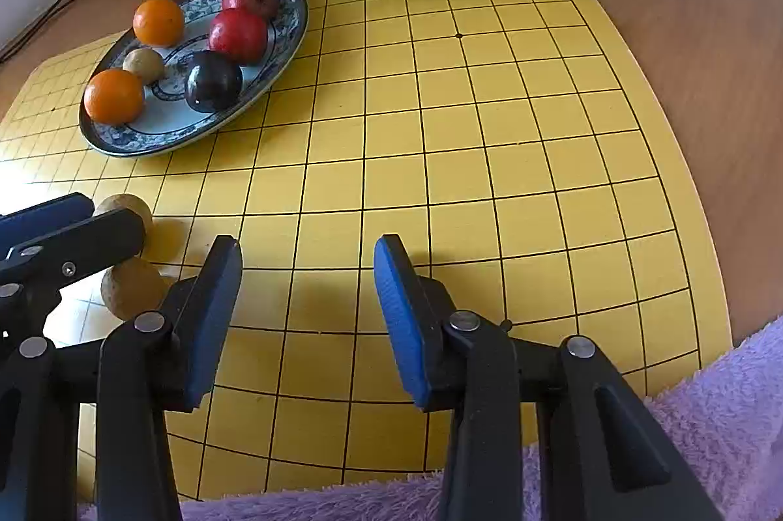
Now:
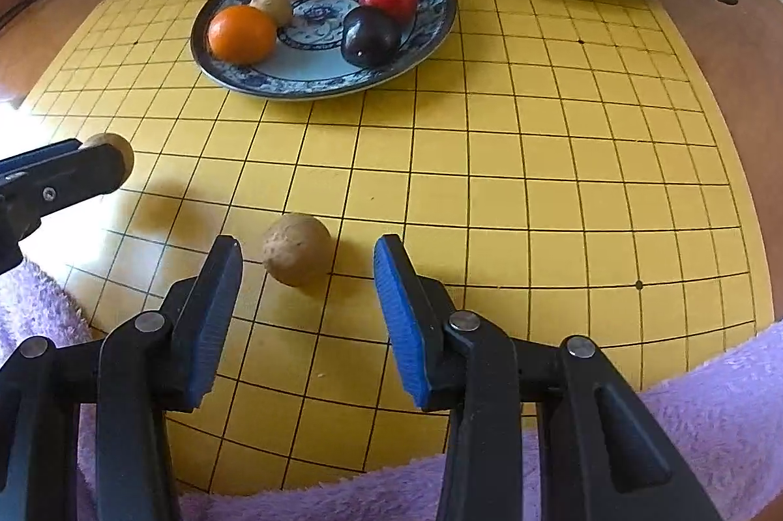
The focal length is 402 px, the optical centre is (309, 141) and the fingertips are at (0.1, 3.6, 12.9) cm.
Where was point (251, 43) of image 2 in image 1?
[119, 105]
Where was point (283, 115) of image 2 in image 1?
[150, 169]
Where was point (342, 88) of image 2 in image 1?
[187, 136]
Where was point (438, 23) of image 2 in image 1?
[288, 51]
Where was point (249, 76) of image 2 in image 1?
[122, 135]
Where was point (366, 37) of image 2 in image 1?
[204, 84]
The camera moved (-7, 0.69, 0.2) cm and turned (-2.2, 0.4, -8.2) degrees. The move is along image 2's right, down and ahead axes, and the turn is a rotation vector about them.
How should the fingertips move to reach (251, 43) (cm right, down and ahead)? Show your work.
In image 1: (119, 105)
Lens distortion: too large to triangulate
Estimated depth ≈ 19.0 cm
Right of the camera ≈ -2.8 cm
Down from the camera ≈ -4.8 cm
From the fingertips = (right, down, depth) - fingertips = (-2.8, -4.8, 19.0) - (0.1, 3.6, 12.9) = (-2.9, -8.4, 6.1) cm
Would closing now pinch that exact spot? no
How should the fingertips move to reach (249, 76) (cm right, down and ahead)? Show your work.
In image 1: (122, 135)
Lens distortion: too large to triangulate
Estimated depth ≈ 19.7 cm
Right of the camera = (x - centre x) · depth / focal length = (249 - 309) · 19.7 / 402 = -2.9 cm
Down from the camera = (y - centre y) · depth / focal length = (76 - 141) · 19.7 / 402 = -3.2 cm
From the fingertips = (right, down, depth) - fingertips = (-2.9, -3.2, 19.7) - (0.1, 3.6, 12.9) = (-3.0, -6.8, 6.8) cm
Would closing now pinch that exact spot? no
